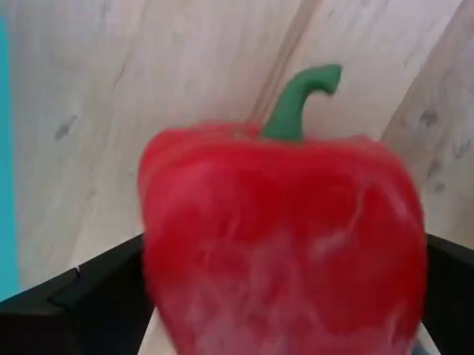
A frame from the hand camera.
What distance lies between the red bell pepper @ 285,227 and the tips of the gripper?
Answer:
41 millimeters
